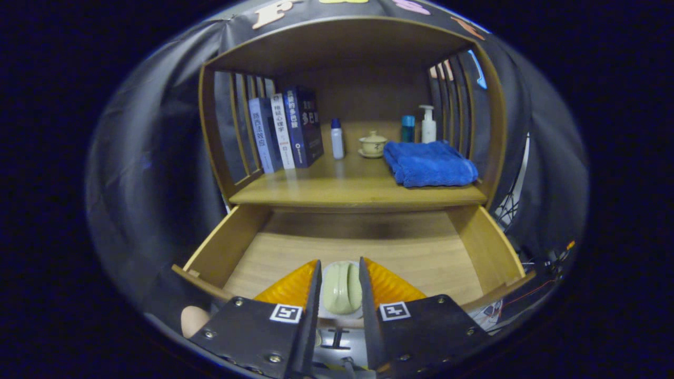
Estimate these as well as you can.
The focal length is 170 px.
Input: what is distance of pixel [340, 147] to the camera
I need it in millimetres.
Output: 479 millimetres.
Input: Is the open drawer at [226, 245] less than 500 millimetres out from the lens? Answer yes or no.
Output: Yes.
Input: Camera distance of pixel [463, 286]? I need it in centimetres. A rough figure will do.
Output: 20 centimetres.
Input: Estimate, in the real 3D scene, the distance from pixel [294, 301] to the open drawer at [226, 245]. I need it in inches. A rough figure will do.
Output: 12 inches.
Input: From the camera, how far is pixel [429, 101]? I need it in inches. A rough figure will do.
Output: 17 inches.
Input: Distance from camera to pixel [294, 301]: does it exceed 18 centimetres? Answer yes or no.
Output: No.
